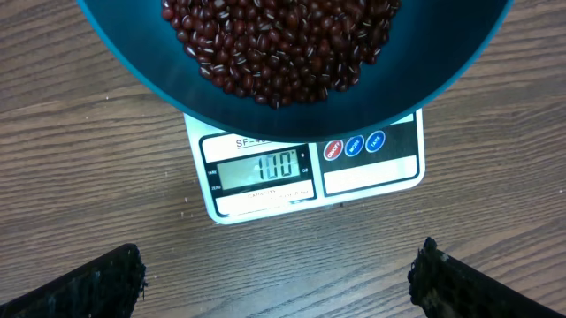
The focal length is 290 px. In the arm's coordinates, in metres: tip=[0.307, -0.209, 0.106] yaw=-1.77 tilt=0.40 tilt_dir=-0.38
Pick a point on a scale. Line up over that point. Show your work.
Scale: at (266, 179)
Spot straight below the gripper: (271, 200)
Gap right in the picture ~ -0.003 m
Gap up in the picture ~ 0.015 m
Picture right, in the arm's axes = (cos(yaw), sin(yaw)) = (cos(-1.77), sin(-1.77)) = (-0.198, -0.980)
Picture up, in the arm's axes = (-sin(yaw), cos(yaw)) = (0.980, -0.198)
Move = gap right * picture right + gap up * picture up = -0.003 * (-0.198, -0.980) + 0.015 * (0.980, -0.198) = (0.015, 0.000) m
Target = tip + move = (0.307, -0.209) + (0.015, 0.000) = (0.322, -0.209) m
Distance to move = sqrt(0.015**2 + 0.000**2) = 0.015 m
Lined up to begin with (within 0.02 m)? 0.015 < 0.02, so yes
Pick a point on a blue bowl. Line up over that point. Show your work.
Blue bowl: at (443, 29)
Spot straight below the gripper: (271, 200)
Gap right in the picture ~ 0.075 m
Gap up in the picture ~ 0.091 m
Picture right, in the arm's axes = (cos(yaw), sin(yaw)) = (cos(-1.77), sin(-1.77)) = (-0.198, -0.980)
Picture up, in the arm's axes = (-sin(yaw), cos(yaw)) = (0.980, -0.198)
Move = gap right * picture right + gap up * picture up = 0.075 * (-0.198, -0.980) + 0.091 * (0.980, -0.198) = (0.074, -0.092) m
Target = tip + move = (0.307, -0.209) + (0.074, -0.092) = (0.381, -0.301) m
Distance to move = sqrt(0.074**2 + (-0.092)**2) = 0.118 m
Lined up to begin with (within 0.02 m)? 0.118 >= 0.02, so no
